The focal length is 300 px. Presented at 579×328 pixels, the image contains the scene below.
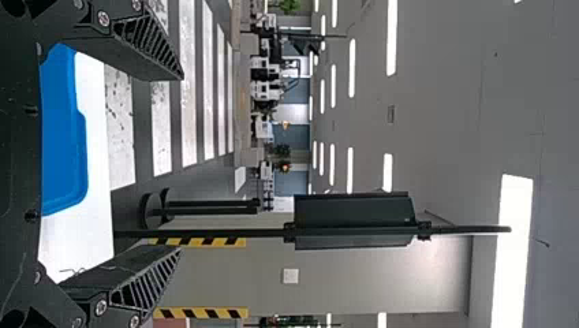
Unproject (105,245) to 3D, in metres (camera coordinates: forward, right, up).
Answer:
(0.573, -0.359, -0.161)

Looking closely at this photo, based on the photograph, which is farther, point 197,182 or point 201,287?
point 197,182

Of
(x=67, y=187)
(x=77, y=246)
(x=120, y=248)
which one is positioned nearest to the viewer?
(x=67, y=187)

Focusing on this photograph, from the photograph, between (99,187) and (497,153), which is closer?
(99,187)

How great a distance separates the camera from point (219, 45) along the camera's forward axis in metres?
5.052

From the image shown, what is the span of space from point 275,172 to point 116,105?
9591 mm

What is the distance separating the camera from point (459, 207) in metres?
2.716

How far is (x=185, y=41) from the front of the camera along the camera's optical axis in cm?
326.9

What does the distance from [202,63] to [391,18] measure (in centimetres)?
284.2

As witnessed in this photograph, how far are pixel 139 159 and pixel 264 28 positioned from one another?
7.192m

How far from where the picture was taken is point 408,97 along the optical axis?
151.07 inches

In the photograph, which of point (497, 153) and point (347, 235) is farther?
point (497, 153)

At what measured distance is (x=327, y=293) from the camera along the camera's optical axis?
8.189 ft

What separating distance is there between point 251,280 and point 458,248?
1769 mm

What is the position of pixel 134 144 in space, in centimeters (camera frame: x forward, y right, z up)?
(220.7, -116.5, 14.1)

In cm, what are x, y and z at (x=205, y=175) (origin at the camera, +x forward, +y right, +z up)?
(428.8, -122.2, -18.4)

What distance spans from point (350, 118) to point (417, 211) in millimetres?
3637

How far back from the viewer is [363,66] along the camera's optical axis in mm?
5820

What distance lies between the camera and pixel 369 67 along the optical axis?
17.984 feet

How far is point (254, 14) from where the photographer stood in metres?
7.599

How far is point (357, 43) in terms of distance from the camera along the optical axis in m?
6.353

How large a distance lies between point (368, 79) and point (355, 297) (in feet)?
13.666

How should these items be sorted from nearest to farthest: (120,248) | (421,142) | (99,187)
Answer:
(99,187) < (120,248) < (421,142)
